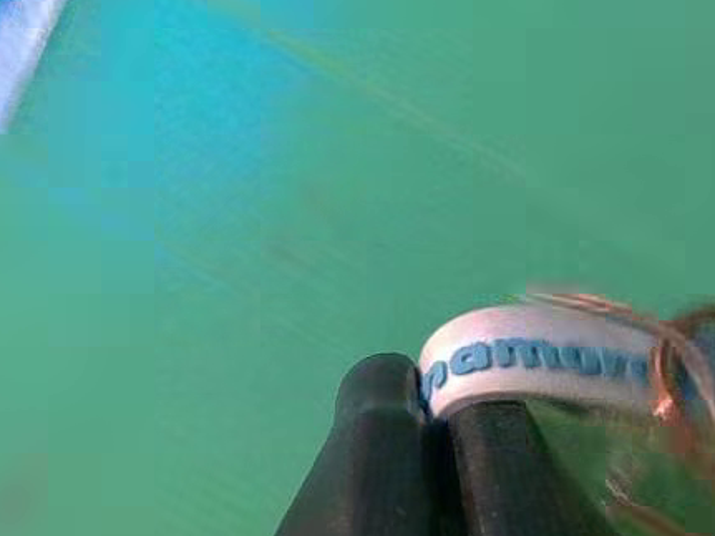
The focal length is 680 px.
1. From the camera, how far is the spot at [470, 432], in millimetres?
Seen from the camera, the spot at [470, 432] lies at a depth of 73 mm.
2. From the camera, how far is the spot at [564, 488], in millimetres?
Seen from the camera, the spot at [564, 488] lies at a depth of 66 mm.
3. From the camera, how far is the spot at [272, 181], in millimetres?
Seen from the camera, the spot at [272, 181] lies at a depth of 126 mm.
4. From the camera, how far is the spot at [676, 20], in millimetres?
Seen from the camera, the spot at [676, 20] lies at a depth of 118 mm.
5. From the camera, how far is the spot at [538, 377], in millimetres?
Seen from the camera, the spot at [538, 377] lies at a depth of 82 mm.
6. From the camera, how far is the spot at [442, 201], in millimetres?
Seen from the camera, the spot at [442, 201] lies at a depth of 123 mm.
